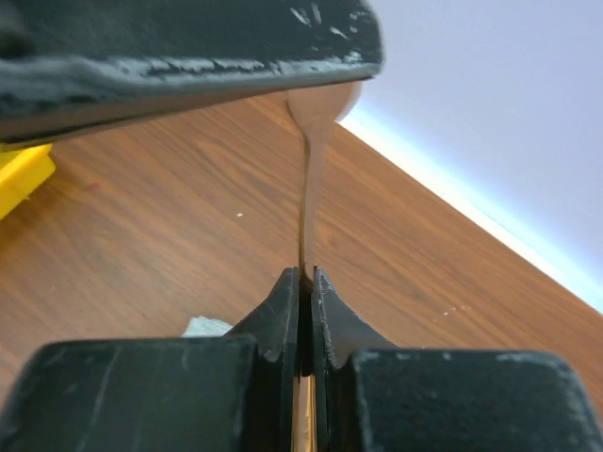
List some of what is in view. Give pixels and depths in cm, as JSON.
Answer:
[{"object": "yellow bin", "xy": [24, 173], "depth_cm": 39.0}]

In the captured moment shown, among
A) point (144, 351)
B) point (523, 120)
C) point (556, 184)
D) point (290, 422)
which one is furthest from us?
point (556, 184)

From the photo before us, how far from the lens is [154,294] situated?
408 mm

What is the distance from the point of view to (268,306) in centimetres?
10.2

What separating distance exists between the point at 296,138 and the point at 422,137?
0.17 meters

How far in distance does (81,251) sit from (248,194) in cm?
20.1

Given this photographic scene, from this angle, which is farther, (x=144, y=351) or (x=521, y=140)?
(x=521, y=140)

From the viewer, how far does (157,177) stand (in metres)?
0.46

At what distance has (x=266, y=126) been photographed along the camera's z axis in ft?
1.70

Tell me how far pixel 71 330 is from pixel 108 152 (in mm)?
218

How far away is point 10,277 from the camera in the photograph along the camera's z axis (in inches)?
15.27

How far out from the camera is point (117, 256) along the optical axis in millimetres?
416

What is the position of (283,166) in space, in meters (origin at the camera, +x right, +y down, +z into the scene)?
(-0.035, -0.088, 0.500)

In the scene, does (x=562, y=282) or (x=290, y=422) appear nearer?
(x=290, y=422)

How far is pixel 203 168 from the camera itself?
1.566 feet

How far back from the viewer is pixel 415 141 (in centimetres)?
52.1

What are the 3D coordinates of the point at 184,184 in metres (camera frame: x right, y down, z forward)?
(-0.156, -0.060, 0.464)

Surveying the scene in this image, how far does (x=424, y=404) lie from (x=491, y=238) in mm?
551
